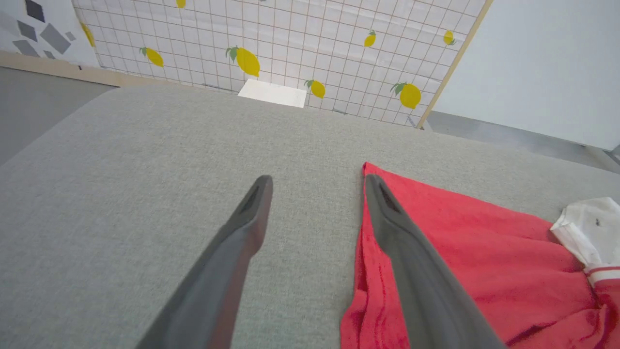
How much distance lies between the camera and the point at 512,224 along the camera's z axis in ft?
0.83

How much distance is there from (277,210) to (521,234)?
0.871ft

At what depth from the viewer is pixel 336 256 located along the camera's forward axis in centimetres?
20.4

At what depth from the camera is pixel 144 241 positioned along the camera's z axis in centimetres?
18.9

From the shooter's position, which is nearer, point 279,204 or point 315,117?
point 279,204

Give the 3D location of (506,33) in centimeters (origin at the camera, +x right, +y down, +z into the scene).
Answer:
(70.6, -47.9, 82.2)

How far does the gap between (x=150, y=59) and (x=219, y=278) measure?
1024 millimetres

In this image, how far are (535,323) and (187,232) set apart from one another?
285mm

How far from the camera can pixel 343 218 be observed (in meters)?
0.23

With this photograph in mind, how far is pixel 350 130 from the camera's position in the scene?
357mm

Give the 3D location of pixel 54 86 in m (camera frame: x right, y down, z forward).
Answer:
(-1.001, -0.306, 0.856)

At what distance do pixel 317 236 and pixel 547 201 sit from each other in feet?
1.10

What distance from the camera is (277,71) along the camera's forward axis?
2.705 feet

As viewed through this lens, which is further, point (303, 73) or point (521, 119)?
point (521, 119)

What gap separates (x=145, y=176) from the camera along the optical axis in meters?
0.23

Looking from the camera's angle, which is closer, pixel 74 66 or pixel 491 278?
pixel 491 278

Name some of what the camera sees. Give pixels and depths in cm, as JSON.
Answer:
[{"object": "lemon-patterned tiled wall", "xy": [271, 43], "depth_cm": 76.2}]

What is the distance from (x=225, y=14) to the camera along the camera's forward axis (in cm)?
71.0
